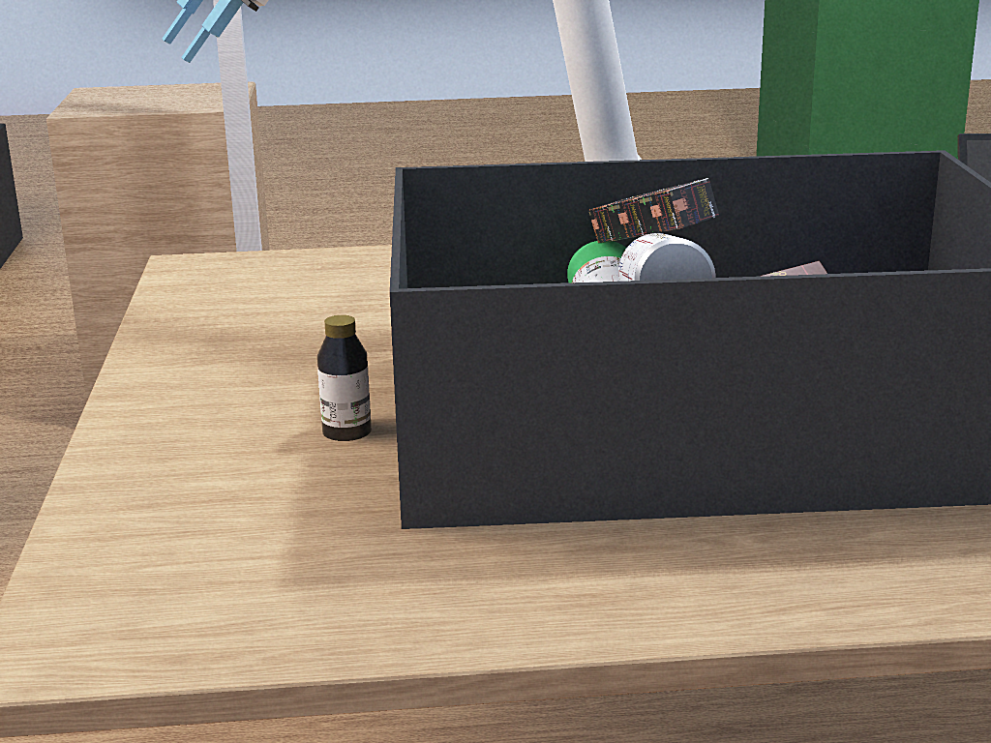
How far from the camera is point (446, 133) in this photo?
5267 mm

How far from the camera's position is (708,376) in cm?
119.0

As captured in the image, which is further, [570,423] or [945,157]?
[945,157]

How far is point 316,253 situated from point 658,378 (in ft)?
2.862

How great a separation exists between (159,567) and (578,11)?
78.1 centimetres

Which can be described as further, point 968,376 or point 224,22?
point 224,22

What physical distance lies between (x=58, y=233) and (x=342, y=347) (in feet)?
10.062

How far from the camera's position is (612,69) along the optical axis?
1597 millimetres

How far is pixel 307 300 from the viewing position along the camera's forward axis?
1.778 m

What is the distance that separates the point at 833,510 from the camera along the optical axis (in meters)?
1.247

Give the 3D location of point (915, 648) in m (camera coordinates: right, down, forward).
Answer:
(0.317, 0.209, 1.060)

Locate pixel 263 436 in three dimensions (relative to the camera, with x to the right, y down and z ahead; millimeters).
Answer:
(-232, 65, 1410)

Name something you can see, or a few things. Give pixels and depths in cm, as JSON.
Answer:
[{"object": "box", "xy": [655, 212], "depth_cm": 135.5}]

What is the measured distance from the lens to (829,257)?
1572 mm

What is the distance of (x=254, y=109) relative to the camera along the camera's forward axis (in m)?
2.848

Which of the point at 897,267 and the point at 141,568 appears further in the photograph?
the point at 897,267

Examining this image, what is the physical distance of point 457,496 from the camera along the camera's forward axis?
1.221 meters

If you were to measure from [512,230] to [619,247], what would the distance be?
122 mm
